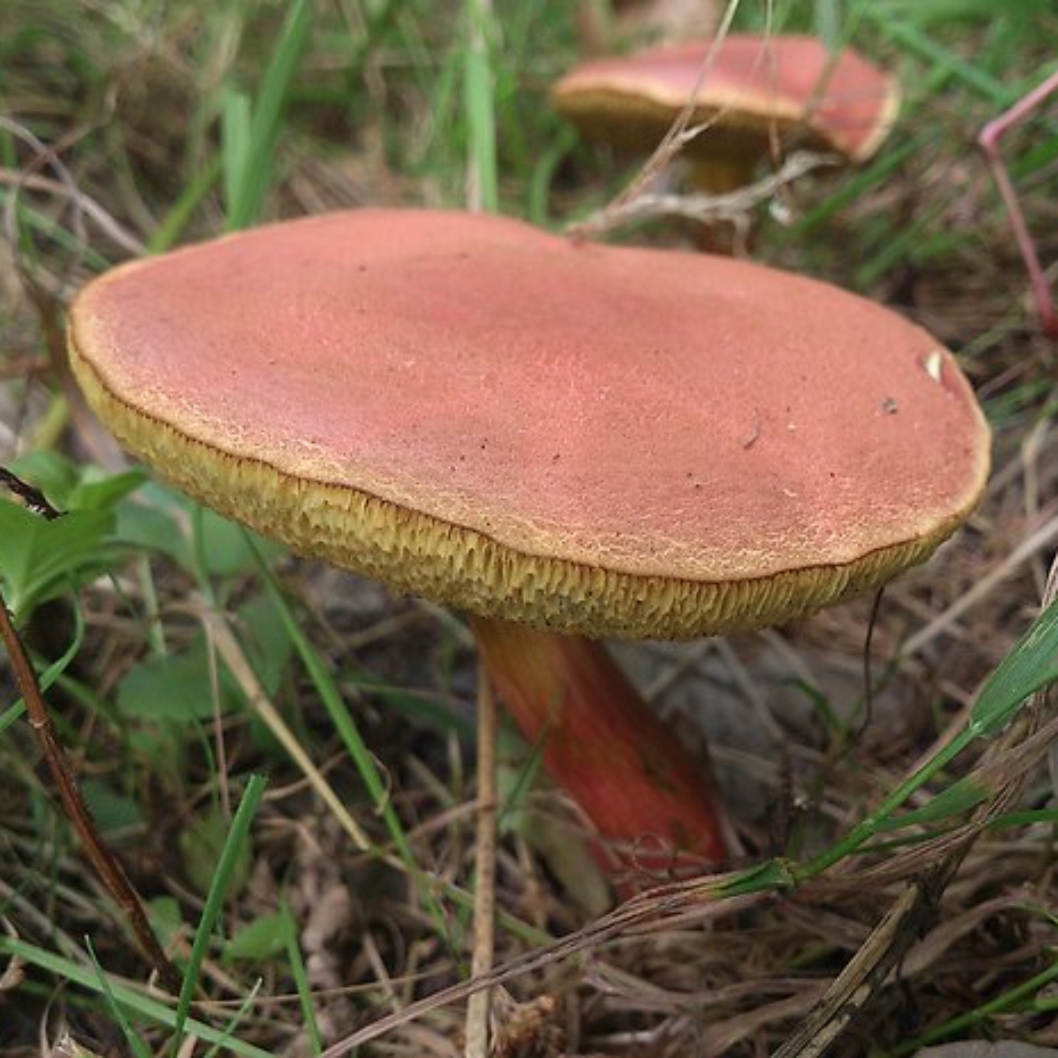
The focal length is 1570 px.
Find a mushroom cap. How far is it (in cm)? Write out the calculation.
Position in the image: (535, 415)
Edges: (71, 346), (979, 483)
Span in pixels = √((979 - 71)² + (483 - 346)²) = 918 px
True span ≈ 6.6 cm
Distance = focal length × true span / span in pixels = 1570 × 6.6 / 918 = 11.3 cm
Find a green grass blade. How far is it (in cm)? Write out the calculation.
Position in the image: (219, 893)
Edges: (174, 1040), (255, 777)
Span in pixels = √((255 - 174)² + (1040 - 777)²) = 275 px
True span ≈ 1.9 cm
Distance = focal length × true span / span in pixels = 1570 × 1.9 / 275 = 10.8 cm
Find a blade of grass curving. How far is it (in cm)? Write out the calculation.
Position in the image: (351, 742)
Edges: (246, 533), (451, 938)
Span in pixels = √((451 - 246)² + (938 - 533)²) = 454 px
True span ≈ 3.9 cm
Distance = focal length × true span / span in pixels = 1570 × 3.9 / 454 = 13.5 cm
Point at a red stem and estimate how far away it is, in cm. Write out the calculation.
Position in the image: (606, 749)
Edges: (478, 617), (704, 868)
Span in pixels = √((704 - 478)² + (868 - 617)²) = 338 px
True span ≈ 2.9 cm
Distance = focal length × true span / span in pixels = 1570 × 2.9 / 338 = 13.5 cm
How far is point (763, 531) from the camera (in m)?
0.107
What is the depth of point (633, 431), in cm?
11.1
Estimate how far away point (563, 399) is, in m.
0.112
